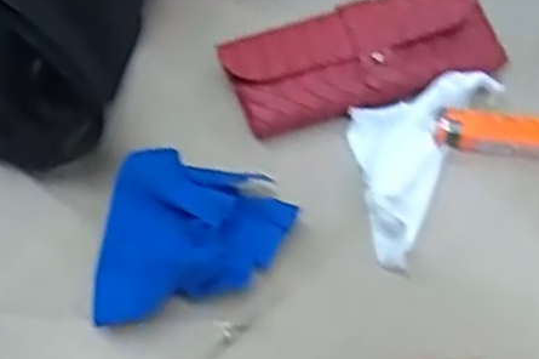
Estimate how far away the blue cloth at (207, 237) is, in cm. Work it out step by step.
Opposite edges: (105, 221), (295, 221)
Physical size ≈ 9.5 cm
Apparent size = 295 - 105 = 190 px
Focal length ≈ 840 px
Depth = focal length * physical size / apparent size = 840 * 9.5 / 190 = 42.0 cm
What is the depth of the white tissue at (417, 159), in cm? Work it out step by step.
Opposite edges: (486, 73), (381, 266)
Physical size ≈ 11.8 cm
Apparent size = sqrt((486 - 381)^2 + (266 - 73)^2) = 220 px
Depth = focal length * physical size / apparent size = 840 * 11.8 / 220 = 45.1 cm
